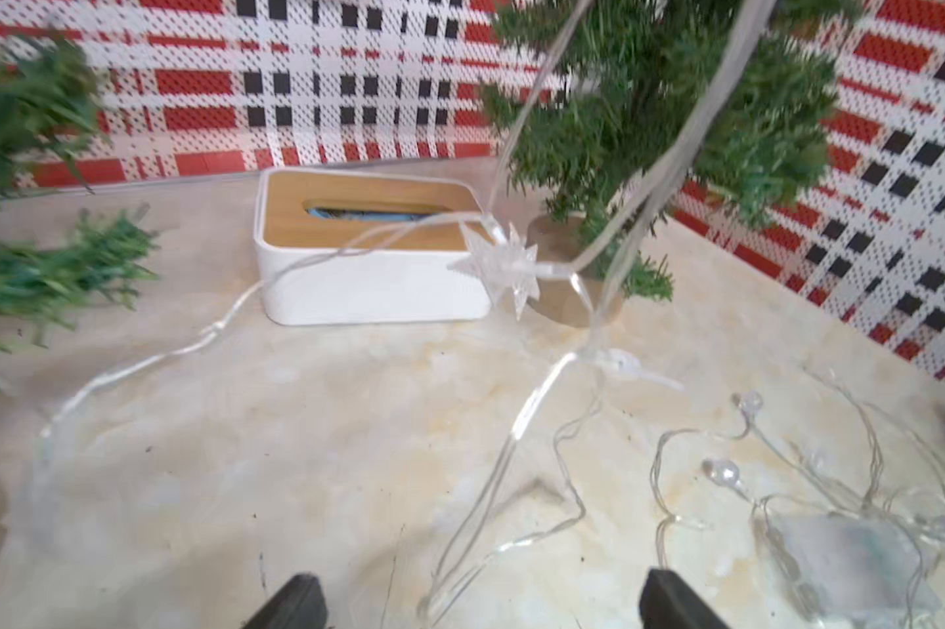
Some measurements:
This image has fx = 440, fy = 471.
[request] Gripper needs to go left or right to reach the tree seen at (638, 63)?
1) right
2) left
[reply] 1
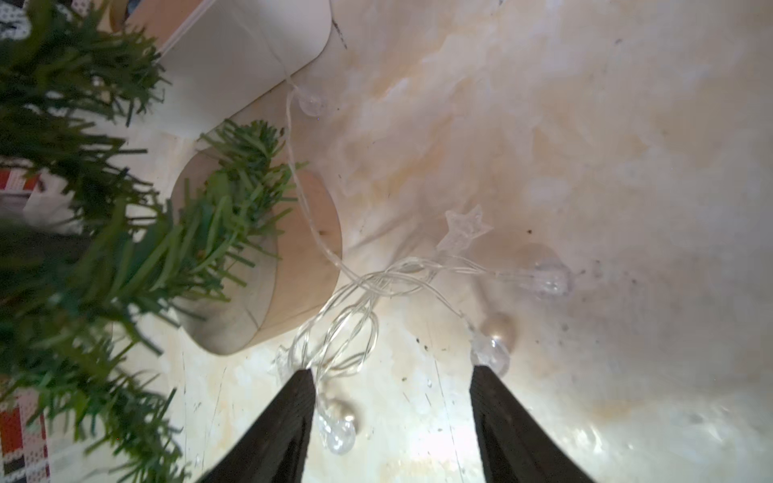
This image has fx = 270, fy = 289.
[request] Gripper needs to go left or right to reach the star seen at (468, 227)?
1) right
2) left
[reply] 1
